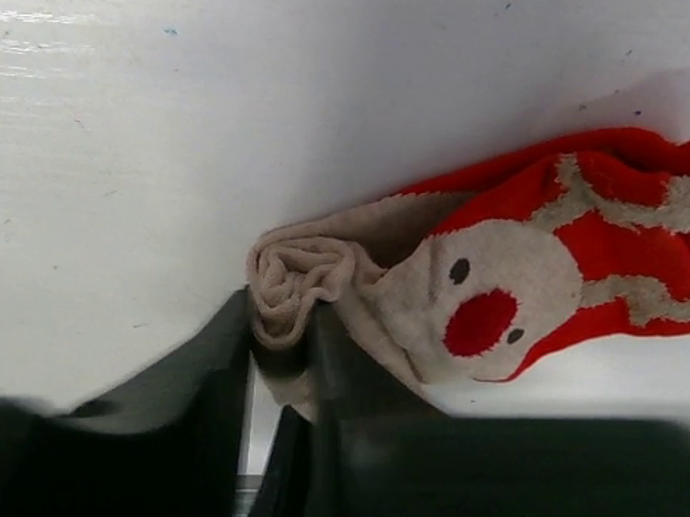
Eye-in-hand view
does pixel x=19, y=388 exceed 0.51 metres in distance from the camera no
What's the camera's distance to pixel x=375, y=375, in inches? That's 3.6 inches.
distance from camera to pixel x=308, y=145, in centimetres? About 12.9 centimetres from the camera.
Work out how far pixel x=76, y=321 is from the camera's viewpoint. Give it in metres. It's 0.179 metres away.
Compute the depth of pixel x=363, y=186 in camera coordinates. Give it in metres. 0.140 metres.
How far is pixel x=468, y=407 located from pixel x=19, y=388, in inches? Around 7.1 inches.
